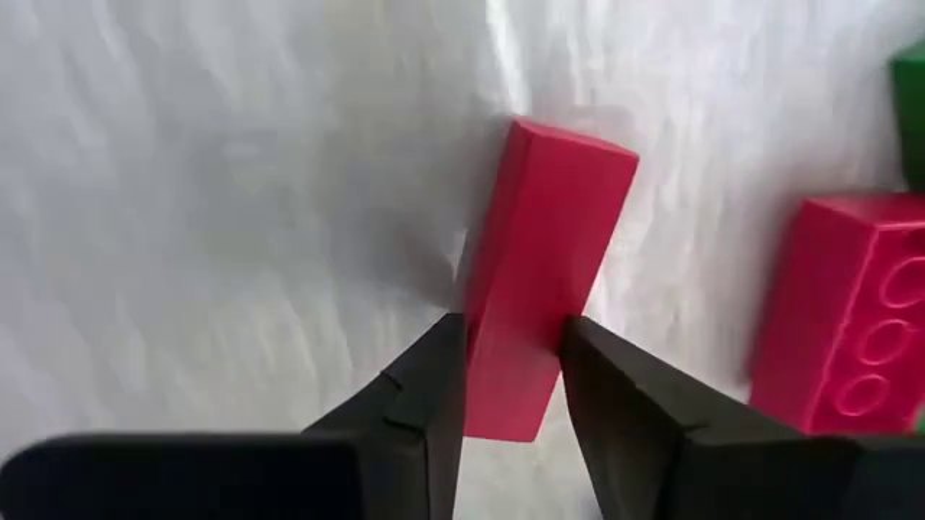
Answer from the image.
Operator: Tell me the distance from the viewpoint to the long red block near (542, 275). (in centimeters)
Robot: 9.5
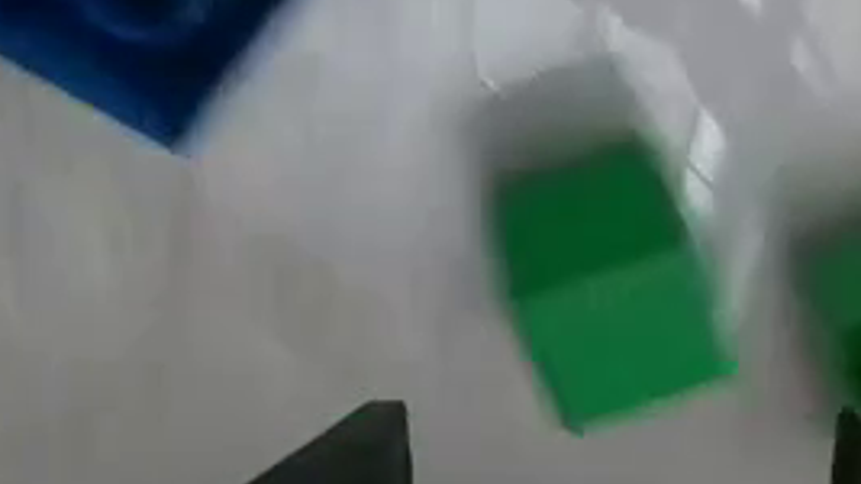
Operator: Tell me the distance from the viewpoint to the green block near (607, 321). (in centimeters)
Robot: 15.2
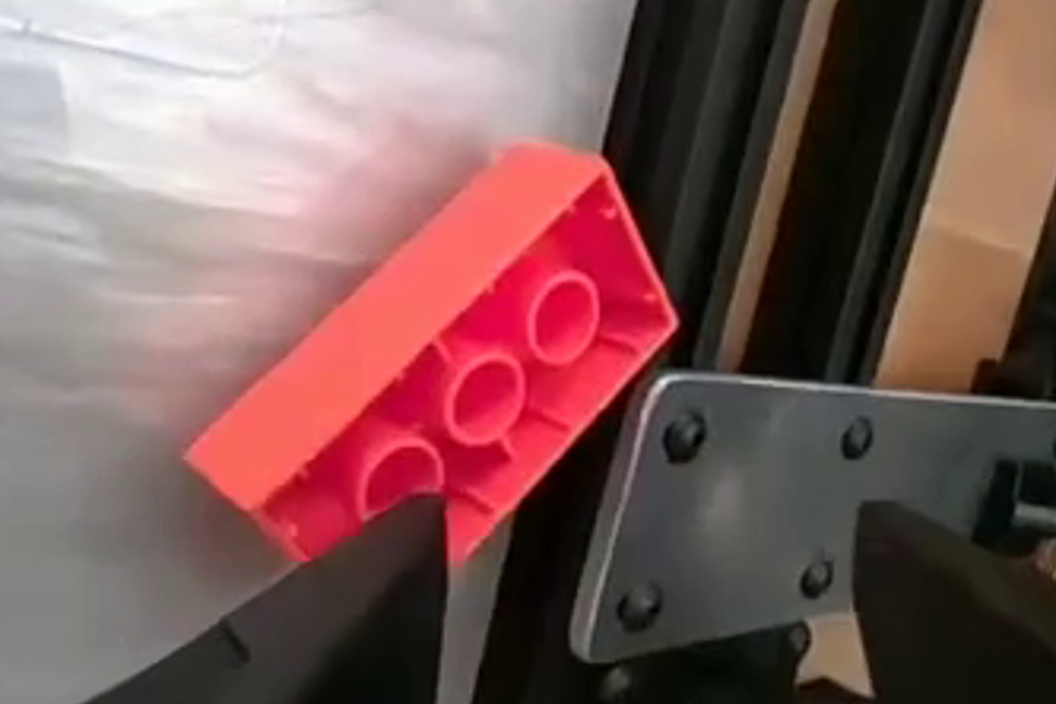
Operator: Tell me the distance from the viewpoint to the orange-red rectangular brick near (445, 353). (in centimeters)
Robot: 13.9
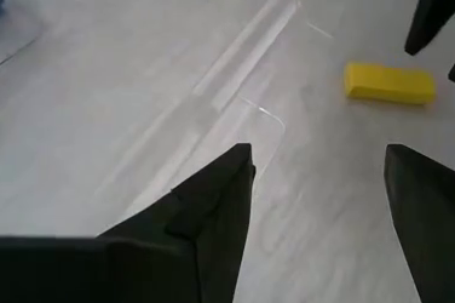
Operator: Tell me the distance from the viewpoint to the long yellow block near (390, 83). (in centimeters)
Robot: 32.4
